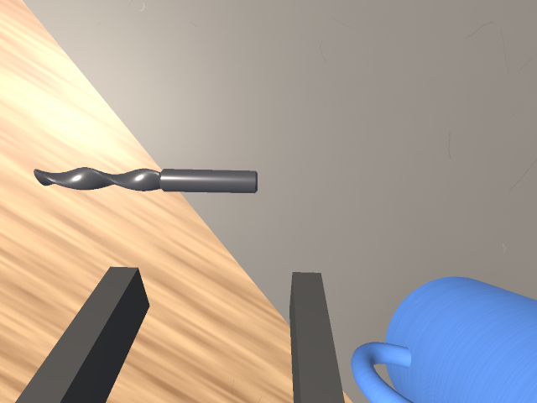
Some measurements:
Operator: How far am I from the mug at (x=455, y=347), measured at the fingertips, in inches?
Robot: Approximately 4.2 inches.
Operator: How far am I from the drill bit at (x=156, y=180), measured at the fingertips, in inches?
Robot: Approximately 3.0 inches.
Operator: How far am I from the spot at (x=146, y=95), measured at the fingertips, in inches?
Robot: Approximately 4.8 inches.
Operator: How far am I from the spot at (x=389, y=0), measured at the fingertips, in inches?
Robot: Approximately 7.6 inches.
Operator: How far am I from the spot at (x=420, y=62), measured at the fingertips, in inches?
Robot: Approximately 6.9 inches.
